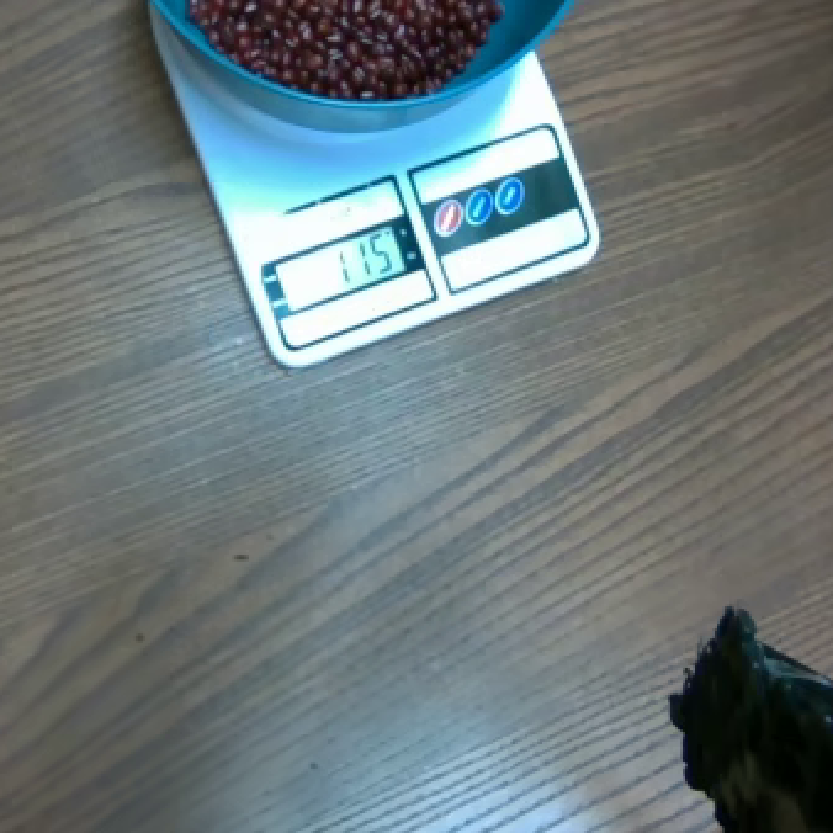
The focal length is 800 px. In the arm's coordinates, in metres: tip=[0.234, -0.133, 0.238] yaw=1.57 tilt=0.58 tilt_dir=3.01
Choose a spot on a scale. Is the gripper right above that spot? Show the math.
Scale: at (395, 225)
Where the gripper would land: (276, 539)
Error right in the picture ~ 0.048 m
Error up in the picture ~ 0.132 m
Picture right, in the arm's axes = (cos(yaw), sin(yaw)) = (cos(1.57), sin(1.57)) = (0.001, 1.000)
Picture up, in the arm's axes = (-sin(yaw), cos(yaw)) = (-1.000, 0.001)
Move = error right * picture right + error up * picture up = 0.048 * (0.001, 1.000) + 0.132 * (-1.000, 0.001) = (-0.132, 0.048) m
Target = tip + move = (0.234, -0.133) + (-0.132, 0.048) = (0.102, -0.085) m
Length of the move = sqrt((-0.132)**2 + 0.048**2) = 0.140 m
Lined up (within 0.02 m)? 0.140 >= 0.02, so no
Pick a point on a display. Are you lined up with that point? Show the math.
Display: at (353, 264)
Where the gripper would land: (276, 539)
Error right in the picture ~ 0.030 m
Error up in the picture ~ 0.115 m
Picture right, in the arm's axes = (cos(yaw), sin(yaw)) = (cos(1.57), sin(1.57)) = (0.001, 1.000)
Picture up, in the arm's axes = (-sin(yaw), cos(yaw)) = (-1.000, 0.001)
Move = error right * picture right + error up * picture up = 0.030 * (0.001, 1.000) + 0.115 * (-1.000, 0.001) = (-0.115, 0.030) m
Target = tip + move = (0.234, -0.133) + (-0.115, 0.030) = (0.119, -0.103) m
Length of the move = sqrt((-0.115)**2 + 0.030**2) = 0.119 m
Lined up (within 0.02 m)? 0.119 >= 0.02, so no
